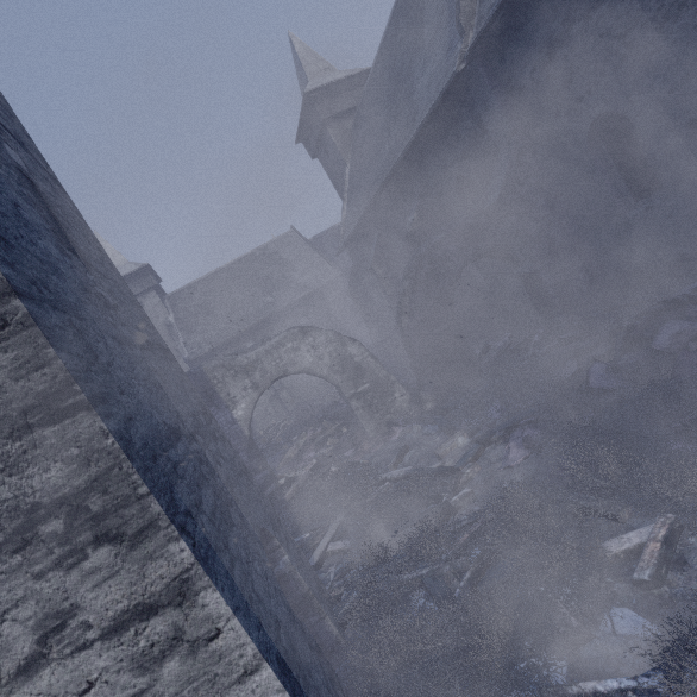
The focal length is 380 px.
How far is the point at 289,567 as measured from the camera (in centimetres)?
400

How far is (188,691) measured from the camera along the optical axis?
5.86 feet

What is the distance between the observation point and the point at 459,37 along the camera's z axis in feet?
31.7

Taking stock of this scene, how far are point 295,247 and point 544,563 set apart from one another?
104 feet

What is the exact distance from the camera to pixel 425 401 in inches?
395

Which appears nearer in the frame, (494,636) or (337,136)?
(494,636)

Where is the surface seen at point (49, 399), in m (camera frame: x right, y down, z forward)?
(-1.39, 0.24, 1.76)

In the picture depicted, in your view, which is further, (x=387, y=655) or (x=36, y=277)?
(x=387, y=655)

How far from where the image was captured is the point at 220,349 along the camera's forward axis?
91.6 ft

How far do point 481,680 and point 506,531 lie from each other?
1.41 meters

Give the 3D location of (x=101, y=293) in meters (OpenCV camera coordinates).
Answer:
(-2.17, -0.48, 3.37)

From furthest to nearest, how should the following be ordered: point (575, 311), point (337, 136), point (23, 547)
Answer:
point (337, 136) > point (575, 311) > point (23, 547)

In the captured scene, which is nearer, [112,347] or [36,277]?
[36,277]

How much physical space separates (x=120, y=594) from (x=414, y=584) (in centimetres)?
367

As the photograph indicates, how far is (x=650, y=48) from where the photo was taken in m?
6.82

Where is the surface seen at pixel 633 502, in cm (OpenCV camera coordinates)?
(291, 158, 383)

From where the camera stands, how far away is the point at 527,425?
21.6ft

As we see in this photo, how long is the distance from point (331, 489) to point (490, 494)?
4308 mm

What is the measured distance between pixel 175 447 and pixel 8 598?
1.11 meters

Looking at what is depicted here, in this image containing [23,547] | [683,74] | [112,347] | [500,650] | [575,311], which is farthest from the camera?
[575,311]

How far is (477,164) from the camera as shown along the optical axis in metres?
10.9

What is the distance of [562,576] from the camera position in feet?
11.4

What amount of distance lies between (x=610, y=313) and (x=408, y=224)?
24.6ft
